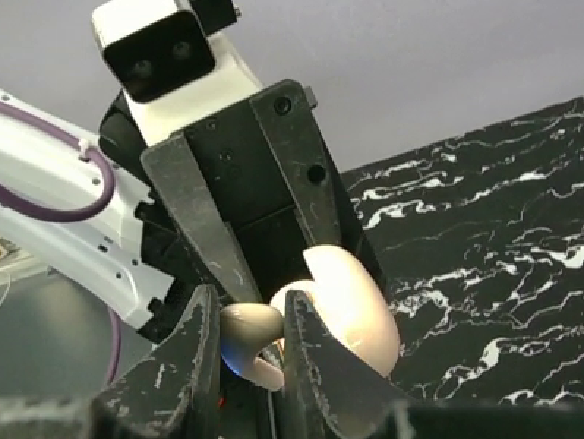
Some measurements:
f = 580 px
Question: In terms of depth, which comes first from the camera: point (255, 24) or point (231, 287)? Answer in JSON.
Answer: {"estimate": "point (231, 287)"}

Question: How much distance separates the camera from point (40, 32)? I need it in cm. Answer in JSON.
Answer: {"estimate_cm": 65.3}

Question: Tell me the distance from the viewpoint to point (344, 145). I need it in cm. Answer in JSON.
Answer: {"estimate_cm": 80.5}

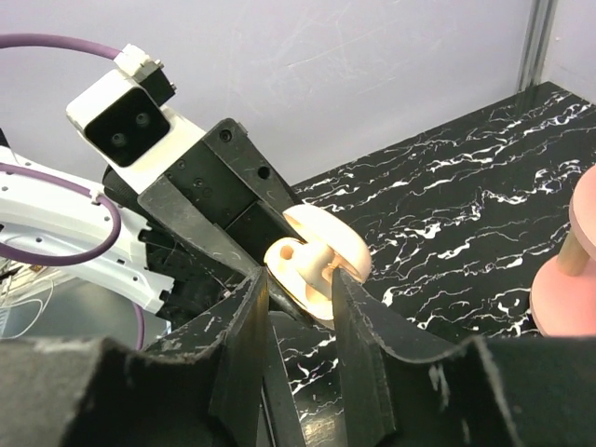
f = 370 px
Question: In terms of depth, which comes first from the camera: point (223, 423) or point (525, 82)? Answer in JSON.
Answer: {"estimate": "point (223, 423)"}

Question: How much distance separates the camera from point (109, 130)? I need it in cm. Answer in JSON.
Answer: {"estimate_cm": 20.1}

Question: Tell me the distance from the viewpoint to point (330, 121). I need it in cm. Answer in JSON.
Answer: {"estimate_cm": 73.1}

